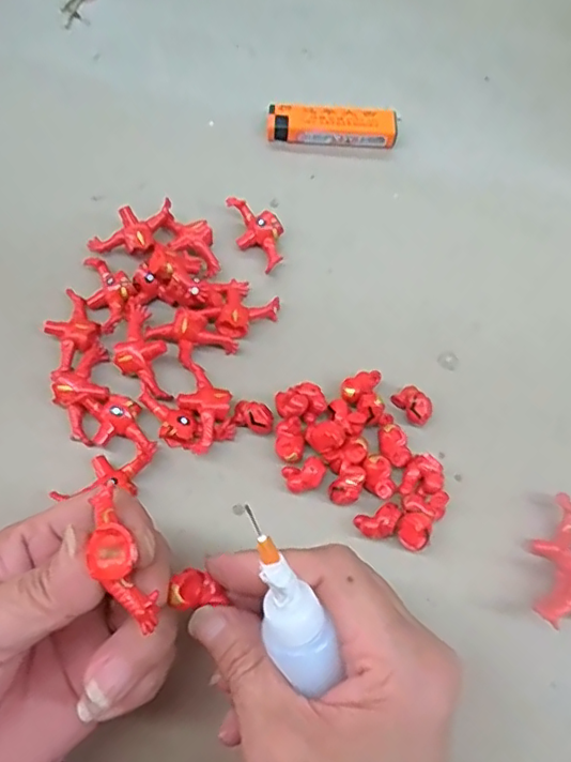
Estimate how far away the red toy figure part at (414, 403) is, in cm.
30.2
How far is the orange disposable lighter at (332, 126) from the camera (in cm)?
38.0
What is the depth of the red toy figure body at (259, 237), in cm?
33.9
